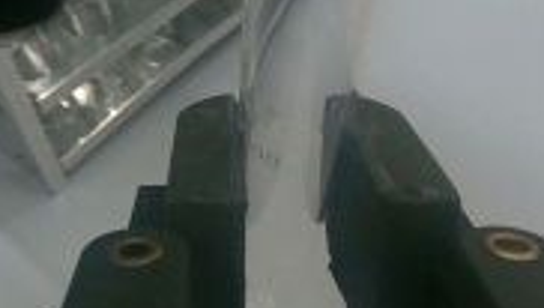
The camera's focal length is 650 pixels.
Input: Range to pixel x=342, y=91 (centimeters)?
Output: It's 8.7 centimeters away.
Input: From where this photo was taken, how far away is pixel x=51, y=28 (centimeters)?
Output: Its depth is about 18.7 centimeters.
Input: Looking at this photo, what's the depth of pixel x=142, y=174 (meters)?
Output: It's roughly 0.225 meters from the lens.
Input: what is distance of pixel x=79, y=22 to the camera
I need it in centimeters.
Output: Pixel x=79, y=22 sits about 19.6 centimeters away.
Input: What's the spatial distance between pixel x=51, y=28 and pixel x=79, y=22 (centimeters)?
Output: ~1.1 centimeters
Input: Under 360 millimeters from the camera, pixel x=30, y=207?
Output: yes
